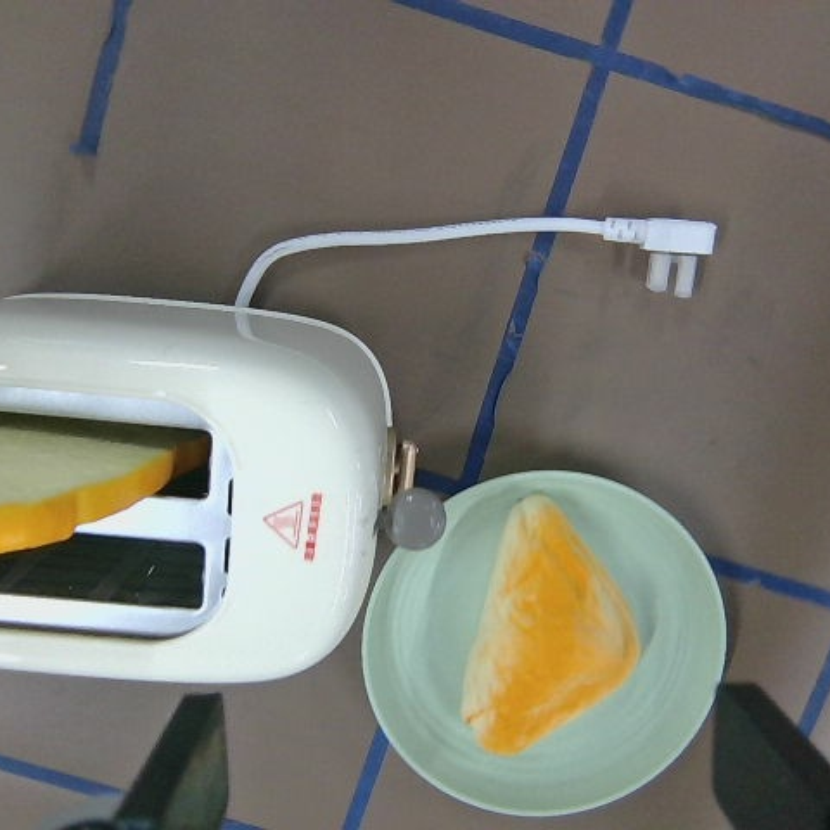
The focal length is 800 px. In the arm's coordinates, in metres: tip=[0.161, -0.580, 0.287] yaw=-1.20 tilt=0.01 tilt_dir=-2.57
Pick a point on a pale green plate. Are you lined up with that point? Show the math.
Pale green plate: at (611, 751)
Going straight down, the gripper lands at: (436, 527)
Gap right in the picture ≈ 0.104 m
Gap up in the picture ≈ -0.167 m
Picture right, in the arm's axes = (cos(yaw), sin(yaw)) = (cos(-1.20), sin(-1.20)) = (0.362, -0.932)
Picture up, in the arm's axes = (-sin(yaw), cos(yaw)) = (0.932, 0.362)
Move = gap right × picture right + gap up × picture up = 0.104 × (0.362, -0.932) + (-0.167) × (0.932, 0.362) = (-0.118, -0.157) m
Goal = tip + move = (0.161, -0.580) + (-0.118, -0.157) = (0.043, -0.737) m
Distance to move = √((-0.118)² + (-0.157)²) = 0.196 m
Lined up (within 0.02 m)? 0.196 ≥ 0.02, so no
